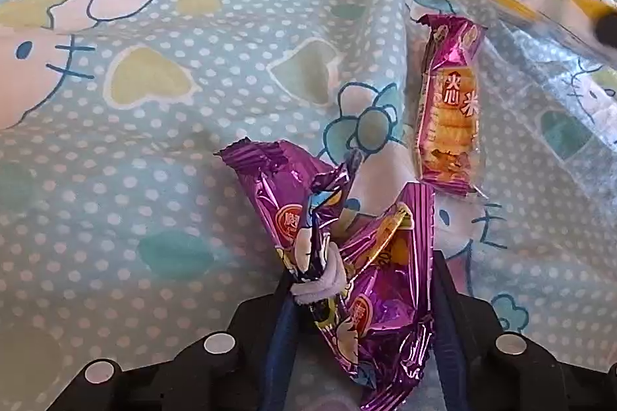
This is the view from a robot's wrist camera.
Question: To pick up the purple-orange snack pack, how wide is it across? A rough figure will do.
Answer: 24 millimeters

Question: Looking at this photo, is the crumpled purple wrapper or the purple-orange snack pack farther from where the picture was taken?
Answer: The purple-orange snack pack

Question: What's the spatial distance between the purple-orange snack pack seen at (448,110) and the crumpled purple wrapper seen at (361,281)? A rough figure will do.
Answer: 84 millimeters

